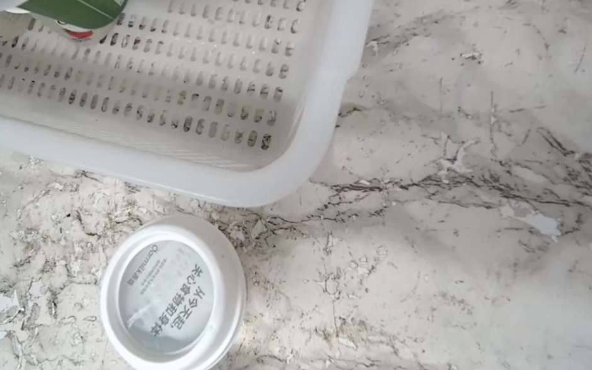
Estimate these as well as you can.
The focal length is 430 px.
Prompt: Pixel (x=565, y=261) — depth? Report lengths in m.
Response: approximately 0.259 metres

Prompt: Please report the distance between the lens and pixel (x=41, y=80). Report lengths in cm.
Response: approximately 30.7 centimetres

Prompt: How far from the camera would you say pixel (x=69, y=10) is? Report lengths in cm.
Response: approximately 21.4 centimetres

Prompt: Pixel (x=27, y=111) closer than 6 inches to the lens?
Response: no

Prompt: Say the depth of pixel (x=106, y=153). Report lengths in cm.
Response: approximately 18.2 centimetres

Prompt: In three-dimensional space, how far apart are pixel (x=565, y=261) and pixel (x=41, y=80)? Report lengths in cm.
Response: approximately 36.8 centimetres

